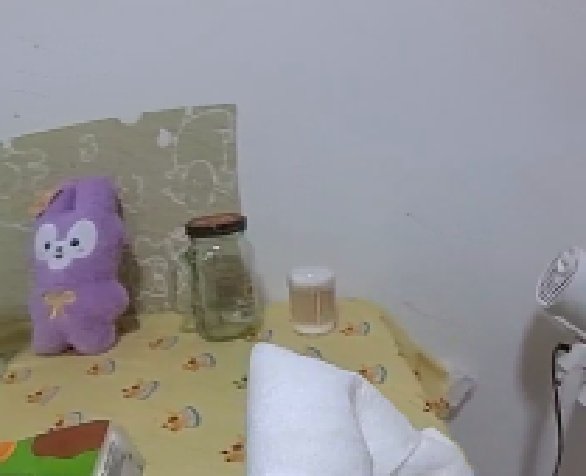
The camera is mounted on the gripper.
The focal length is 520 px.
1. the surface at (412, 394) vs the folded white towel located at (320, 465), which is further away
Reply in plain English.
Between the folded white towel located at (320, 465) and the surface at (412, 394), the one that lies farther from the camera is the surface at (412, 394).
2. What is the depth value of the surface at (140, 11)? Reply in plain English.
The surface at (140, 11) appears at a camera distance of 633 mm.
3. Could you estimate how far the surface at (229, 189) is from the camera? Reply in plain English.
The surface at (229, 189) is at a depth of 698 mm.
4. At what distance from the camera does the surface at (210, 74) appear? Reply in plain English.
The estimated depth of the surface at (210, 74) from the camera is 663 mm.
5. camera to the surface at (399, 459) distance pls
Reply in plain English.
Measured from the camera, the surface at (399, 459) is 123 mm away.
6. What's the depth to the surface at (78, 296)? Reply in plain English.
The surface at (78, 296) sits 590 mm from the camera.
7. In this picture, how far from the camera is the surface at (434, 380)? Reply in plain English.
The surface at (434, 380) has a depth from the camera of 744 mm.
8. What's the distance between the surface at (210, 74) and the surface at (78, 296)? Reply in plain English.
The vector from the surface at (210, 74) to the surface at (78, 296) has a length of 329 mm.
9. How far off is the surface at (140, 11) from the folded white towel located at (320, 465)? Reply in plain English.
Between the folded white towel located at (320, 465) and the surface at (140, 11), the distance is 680 mm.
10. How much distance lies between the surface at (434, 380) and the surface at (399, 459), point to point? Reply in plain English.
The surface at (434, 380) and the surface at (399, 459) are 667 mm apart.
